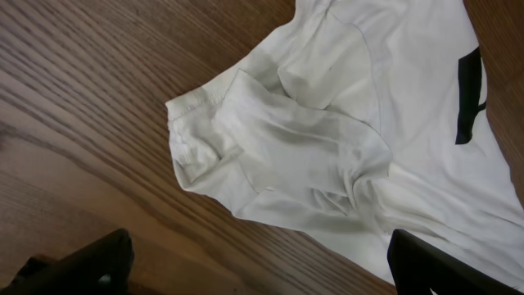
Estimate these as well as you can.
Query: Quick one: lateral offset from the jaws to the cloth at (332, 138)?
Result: 6.1 cm right.
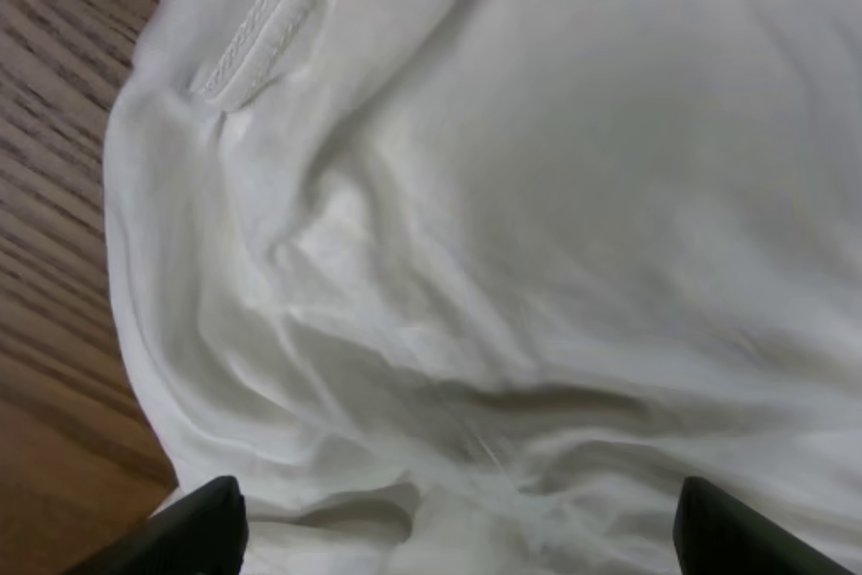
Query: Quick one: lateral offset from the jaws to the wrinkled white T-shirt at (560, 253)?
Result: 2.7 cm right.
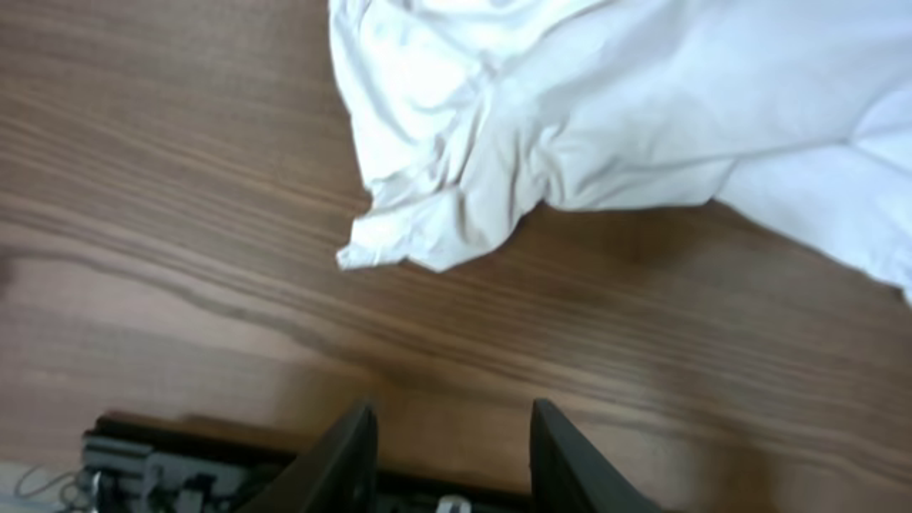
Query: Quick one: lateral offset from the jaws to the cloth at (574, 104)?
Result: 7.7 cm right.
